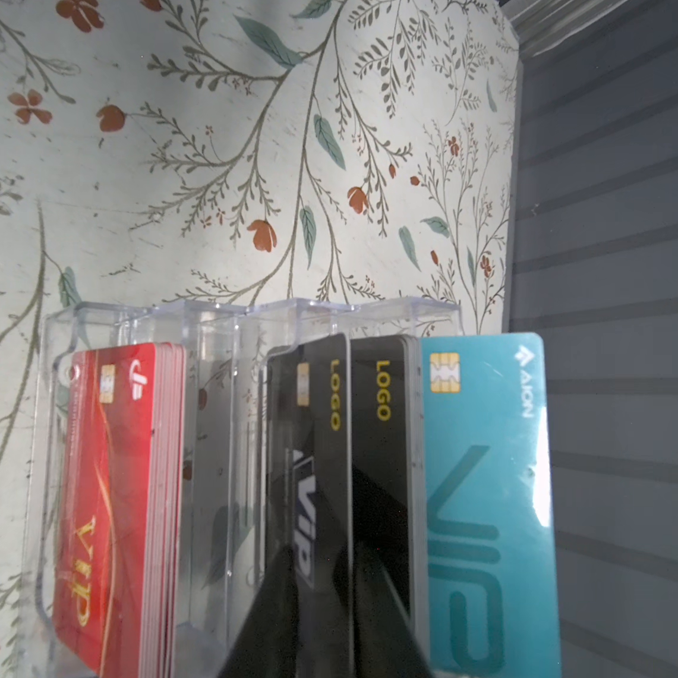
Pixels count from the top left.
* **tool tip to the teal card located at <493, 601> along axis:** 0.6 centimetres
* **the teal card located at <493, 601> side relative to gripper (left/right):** right
